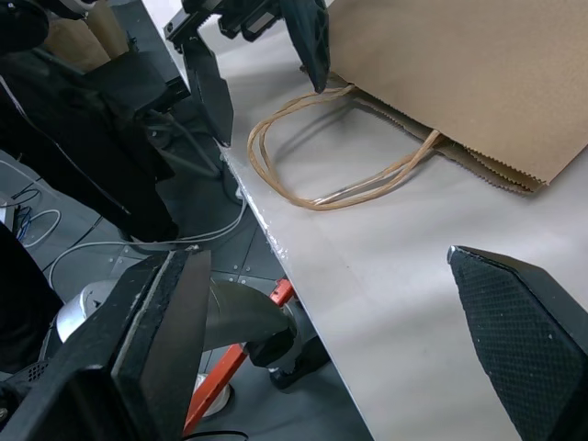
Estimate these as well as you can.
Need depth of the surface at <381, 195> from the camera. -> 21.4 cm.
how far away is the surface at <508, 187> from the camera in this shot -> 19.1 cm.
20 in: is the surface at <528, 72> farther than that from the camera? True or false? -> False.
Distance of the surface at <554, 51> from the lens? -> 18.7 cm.
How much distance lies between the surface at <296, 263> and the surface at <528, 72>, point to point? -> 16.1 cm.
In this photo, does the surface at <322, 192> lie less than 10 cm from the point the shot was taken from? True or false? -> False.
